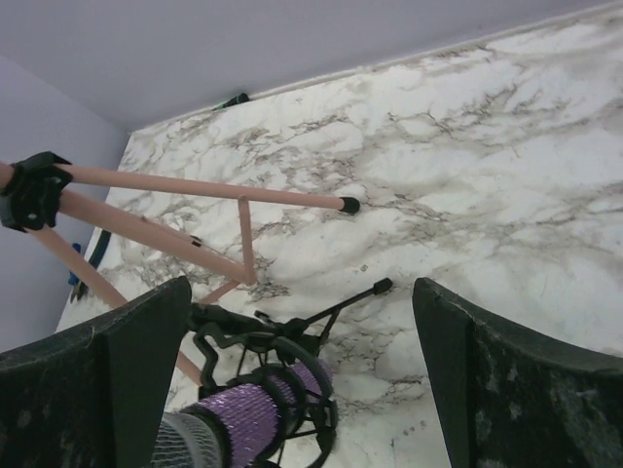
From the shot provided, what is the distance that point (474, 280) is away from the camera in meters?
0.367

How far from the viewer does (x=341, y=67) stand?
0.575m

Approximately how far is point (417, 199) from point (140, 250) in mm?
507

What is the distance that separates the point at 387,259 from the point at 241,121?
38.7 cm

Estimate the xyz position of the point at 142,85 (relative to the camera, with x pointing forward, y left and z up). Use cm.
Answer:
(72.8, 33.1, 29.1)

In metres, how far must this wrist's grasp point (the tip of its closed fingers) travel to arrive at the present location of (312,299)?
0.313

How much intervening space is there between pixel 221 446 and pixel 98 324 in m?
0.135

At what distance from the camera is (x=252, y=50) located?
1.925 ft

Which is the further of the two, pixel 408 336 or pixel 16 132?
pixel 16 132

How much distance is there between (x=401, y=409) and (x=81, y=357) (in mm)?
341

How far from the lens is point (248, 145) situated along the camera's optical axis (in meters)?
0.626

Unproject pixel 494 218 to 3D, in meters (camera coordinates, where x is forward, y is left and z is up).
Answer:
(0.378, -0.179, 0.018)

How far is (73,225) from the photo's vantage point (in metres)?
0.810

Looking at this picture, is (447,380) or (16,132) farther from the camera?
(16,132)

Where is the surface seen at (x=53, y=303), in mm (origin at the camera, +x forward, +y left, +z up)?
(778, 539, -138)

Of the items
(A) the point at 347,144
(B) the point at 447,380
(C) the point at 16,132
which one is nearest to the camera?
(B) the point at 447,380

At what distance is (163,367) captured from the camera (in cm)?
12.2

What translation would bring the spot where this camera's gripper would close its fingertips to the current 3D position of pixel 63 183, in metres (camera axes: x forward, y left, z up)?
(0.130, 0.179, 0.059)

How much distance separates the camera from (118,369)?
0.313ft

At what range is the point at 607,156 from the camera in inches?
13.50

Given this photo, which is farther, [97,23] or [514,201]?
[97,23]

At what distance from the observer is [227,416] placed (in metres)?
0.215

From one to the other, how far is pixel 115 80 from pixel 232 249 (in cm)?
45.0

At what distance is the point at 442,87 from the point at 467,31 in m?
0.078

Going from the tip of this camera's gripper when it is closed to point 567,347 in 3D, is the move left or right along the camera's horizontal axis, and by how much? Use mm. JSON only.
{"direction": "right", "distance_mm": 58}

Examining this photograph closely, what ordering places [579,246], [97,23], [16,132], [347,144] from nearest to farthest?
1. [579,246]
2. [347,144]
3. [97,23]
4. [16,132]

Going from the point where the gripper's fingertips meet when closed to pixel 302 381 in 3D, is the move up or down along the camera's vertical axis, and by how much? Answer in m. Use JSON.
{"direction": "down", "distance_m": 0.085}
